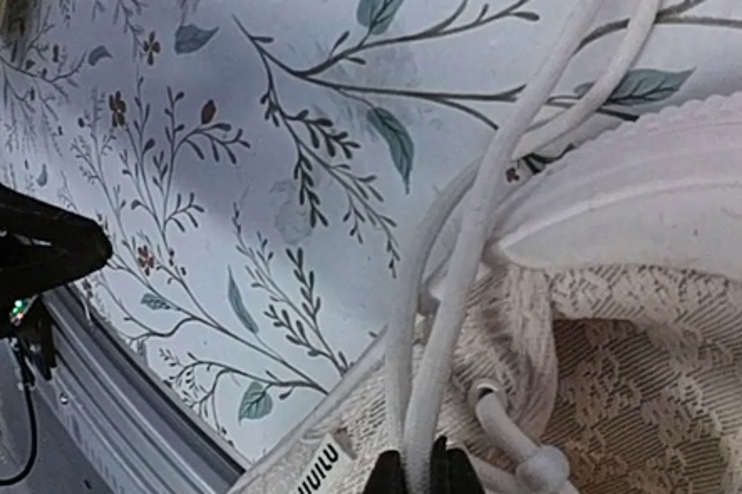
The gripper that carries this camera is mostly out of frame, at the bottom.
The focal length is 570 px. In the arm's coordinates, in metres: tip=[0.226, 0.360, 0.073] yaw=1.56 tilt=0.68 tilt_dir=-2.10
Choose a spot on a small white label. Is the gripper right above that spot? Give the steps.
Small white label: at (332, 463)
Going straight down, the gripper lands at: (456, 441)
Error right in the picture ≈ -0.030 m
Error up in the picture ≈ -0.014 m
Picture right, in the arm's axes = (cos(yaw), sin(yaw)) = (cos(1.56), sin(1.56)) = (0.011, 1.000)
Picture up, in the arm's axes = (-sin(yaw), cos(yaw)) = (-1.000, 0.011)
Move = error right × picture right + error up × picture up = -0.030 × (0.011, 1.000) + (-0.014) × (-1.000, 0.011) = (0.014, -0.030) m
New position = tip + move = (0.226, 0.360) + (0.014, -0.030) = (0.240, 0.330) m
Length of the move = √(0.014² + (-0.030)²) = 0.033 m
Lined up (within 0.02 m)? 0.033 ≥ 0.02, so no
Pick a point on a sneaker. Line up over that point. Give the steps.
Sneaker: at (707, 307)
Going straight down, the gripper lands at: (456, 441)
Error right in the picture ≈ 0.043 m
Error up in the picture ≈ 0.033 m
Picture right, in the arm's axes = (cos(yaw), sin(yaw)) = (cos(1.56), sin(1.56)) = (0.011, 1.000)
Picture up, in the arm's axes = (-sin(yaw), cos(yaw)) = (-1.000, 0.011)
Move = error right × picture right + error up × picture up = 0.043 × (0.011, 1.000) + 0.033 × (-1.000, 0.011) = (-0.033, 0.043) m
New position = tip + move = (0.226, 0.360) + (-0.033, 0.043) = (0.193, 0.403) m
Length of the move = √((-0.033)² + 0.043²) = 0.054 m
Lined up already (within 0.02 m)? 0.054 ≥ 0.02, so no
